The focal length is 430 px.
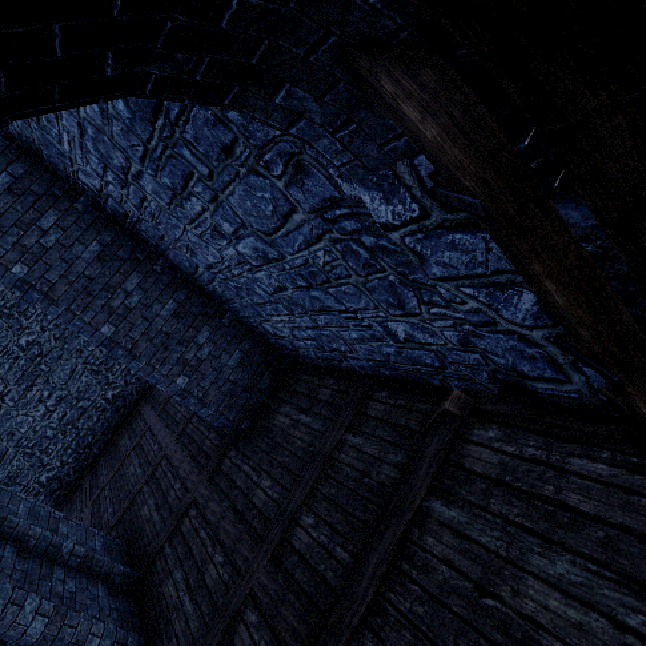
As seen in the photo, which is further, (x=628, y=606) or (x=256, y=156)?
(x=256, y=156)

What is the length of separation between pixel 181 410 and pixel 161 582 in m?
5.35

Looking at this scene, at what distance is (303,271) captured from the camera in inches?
170

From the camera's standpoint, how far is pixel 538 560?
2.66 meters

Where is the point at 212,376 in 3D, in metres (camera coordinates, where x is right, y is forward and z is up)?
(-2.02, 7.70, -0.97)

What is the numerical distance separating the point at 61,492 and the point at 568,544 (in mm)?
17450

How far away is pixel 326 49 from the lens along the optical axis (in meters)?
1.51

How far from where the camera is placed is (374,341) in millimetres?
4900

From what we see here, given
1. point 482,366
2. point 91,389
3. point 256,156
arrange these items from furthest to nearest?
point 91,389 → point 482,366 → point 256,156

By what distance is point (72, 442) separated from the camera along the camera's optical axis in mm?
15403

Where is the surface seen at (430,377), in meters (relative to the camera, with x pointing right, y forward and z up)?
(1.22, 4.88, -0.62)

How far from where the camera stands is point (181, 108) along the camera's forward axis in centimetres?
304

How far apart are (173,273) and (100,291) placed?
1.20 meters

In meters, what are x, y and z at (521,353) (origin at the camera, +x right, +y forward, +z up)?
(1.31, 2.86, -0.20)

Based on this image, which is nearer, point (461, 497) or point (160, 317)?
point (461, 497)

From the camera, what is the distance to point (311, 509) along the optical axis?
5269 mm

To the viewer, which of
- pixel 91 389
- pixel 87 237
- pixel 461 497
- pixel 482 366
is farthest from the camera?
pixel 91 389

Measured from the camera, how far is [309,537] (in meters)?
4.97

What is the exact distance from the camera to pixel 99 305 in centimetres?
677

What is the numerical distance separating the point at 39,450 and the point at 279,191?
53.2 feet

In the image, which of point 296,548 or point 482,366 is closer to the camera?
point 482,366

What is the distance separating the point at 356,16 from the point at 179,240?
4.95 meters

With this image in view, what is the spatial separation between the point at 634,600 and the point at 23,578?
6.87 metres
